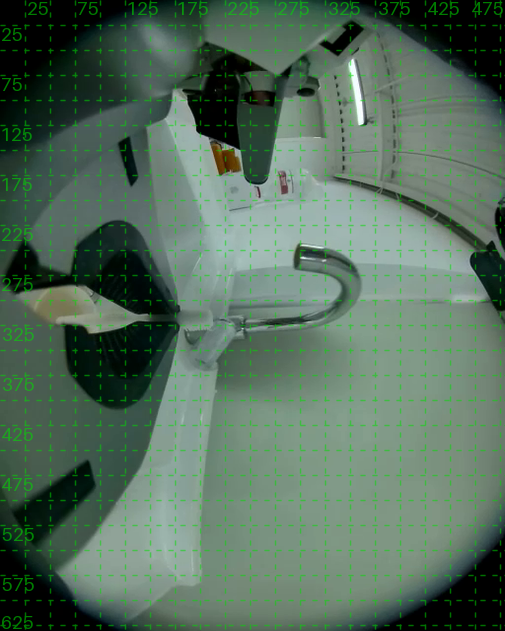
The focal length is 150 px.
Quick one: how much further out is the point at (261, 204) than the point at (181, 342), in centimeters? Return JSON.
{"answer_cm": 82.5}
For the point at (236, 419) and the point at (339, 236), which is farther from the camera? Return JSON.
{"answer": "point at (339, 236)"}
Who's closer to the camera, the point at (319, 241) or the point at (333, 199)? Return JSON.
{"answer": "point at (319, 241)"}
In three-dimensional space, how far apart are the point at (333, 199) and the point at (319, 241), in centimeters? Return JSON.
{"answer_cm": 95.1}
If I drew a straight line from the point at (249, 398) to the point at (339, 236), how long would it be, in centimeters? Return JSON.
{"answer_cm": 67.3}
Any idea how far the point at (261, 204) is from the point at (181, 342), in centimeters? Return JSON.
{"answer_cm": 129.1}
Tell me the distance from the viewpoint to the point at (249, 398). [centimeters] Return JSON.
{"answer_cm": 36.8}
